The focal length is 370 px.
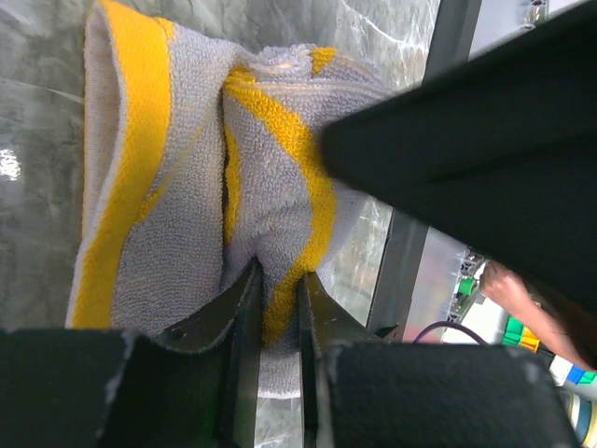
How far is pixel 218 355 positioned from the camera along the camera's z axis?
0.06 metres

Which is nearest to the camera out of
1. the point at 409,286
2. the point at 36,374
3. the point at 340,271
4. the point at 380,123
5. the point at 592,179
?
the point at 36,374

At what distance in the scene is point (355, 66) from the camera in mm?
120

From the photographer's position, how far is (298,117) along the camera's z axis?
11.3cm

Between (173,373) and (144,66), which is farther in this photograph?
(144,66)

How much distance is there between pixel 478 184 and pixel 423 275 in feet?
1.36

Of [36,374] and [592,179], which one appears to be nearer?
[36,374]

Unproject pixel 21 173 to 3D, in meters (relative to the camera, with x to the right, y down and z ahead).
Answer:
(-0.068, -0.013, 0.090)

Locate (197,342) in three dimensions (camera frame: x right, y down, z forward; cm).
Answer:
(-1.9, 2.2, 6.9)

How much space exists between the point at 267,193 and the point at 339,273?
0.15 m

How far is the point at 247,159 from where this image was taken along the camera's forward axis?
0.12 m

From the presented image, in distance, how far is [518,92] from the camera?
8.4 centimetres

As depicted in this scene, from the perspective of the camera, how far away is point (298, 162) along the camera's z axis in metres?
0.12

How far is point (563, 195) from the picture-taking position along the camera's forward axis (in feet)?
0.27

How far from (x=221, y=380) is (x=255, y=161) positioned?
0.07 meters

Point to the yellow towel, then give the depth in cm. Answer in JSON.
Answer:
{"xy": [149, 187], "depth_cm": 9.9}

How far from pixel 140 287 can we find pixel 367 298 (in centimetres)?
24.8

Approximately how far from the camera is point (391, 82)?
10.06 inches
